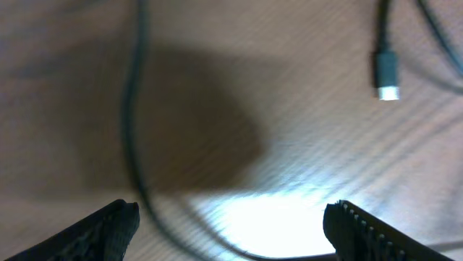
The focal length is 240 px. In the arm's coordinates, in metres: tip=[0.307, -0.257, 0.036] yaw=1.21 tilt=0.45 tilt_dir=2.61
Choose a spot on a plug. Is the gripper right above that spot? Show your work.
Plug: pixel (388, 72)
Where the gripper would land: (225, 187)
Error right in the picture ~ 0.095 m
Error up in the picture ~ 0.069 m
Picture right, in the arm's axes = (cos(yaw), sin(yaw)) = (cos(1.21), sin(1.21)) = (0.353, 0.936)
Picture up, in the arm's axes = (-sin(yaw), cos(yaw)) = (-0.936, 0.353)
Move = error right * picture right + error up * picture up = 0.095 * (0.353, 0.936) + 0.069 * (-0.936, 0.353) = (-0.031, 0.113) m
New position = tip + move = (0.307, -0.257) + (-0.031, 0.113) = (0.276, -0.144) m
Distance to move = sqrt((-0.031)**2 + 0.113**2) = 0.117 m
Lined up (within 0.02 m)? 0.117 >= 0.02, so no
